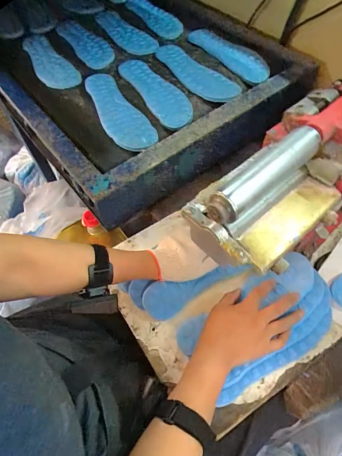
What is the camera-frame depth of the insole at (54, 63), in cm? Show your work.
Opposite edges: (25, 38), (74, 87)
Physical span across the view: about 16.7 cm
Apparent span = sqrt((74 - 25)^2 + (87 - 38)^2) = 69 px
Focal length: about 300 px
Distance from the camera = focal length * physical span / apparent span = 300 * 16.7 / 69 = 72.6 cm
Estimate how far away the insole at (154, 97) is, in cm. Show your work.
Opposite edges: (129, 60), (185, 126)
Physical span across the view: about 18.7 cm
Apparent span = sqrt((185 - 129)^2 + (126 - 60)^2) = 87 px
Distance from the camera = focal length * physical span / apparent span = 300 * 18.7 / 87 = 64.5 cm
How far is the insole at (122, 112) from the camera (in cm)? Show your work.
Opposite edges: (87, 78), (146, 148)
Physical span across the view: about 19.0 cm
Apparent span = sqrt((146 - 87)^2 + (148 - 78)^2) = 92 px
Distance from the camera = focal length * physical span / apparent span = 300 * 19.0 / 92 = 62.0 cm
